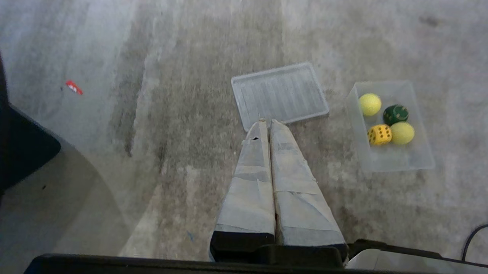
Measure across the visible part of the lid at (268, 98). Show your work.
Actual size ≈ 27.5 cm
Opposite edges: (237, 105), (320, 87)
Size in the image = √((320 − 237)² + (105 − 87)²) = 85 px
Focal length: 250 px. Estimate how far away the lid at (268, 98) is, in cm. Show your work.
Distance = focal length × actual size / size in the image = 250 × 27.5 / 85 = 80.9 cm
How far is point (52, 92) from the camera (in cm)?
73.2
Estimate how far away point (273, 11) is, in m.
0.86
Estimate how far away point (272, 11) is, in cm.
86.4
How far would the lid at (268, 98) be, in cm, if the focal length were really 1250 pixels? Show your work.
Distance = focal length × actual size / size in the image = 1250 × 27.5 / 85 = 404.4 cm
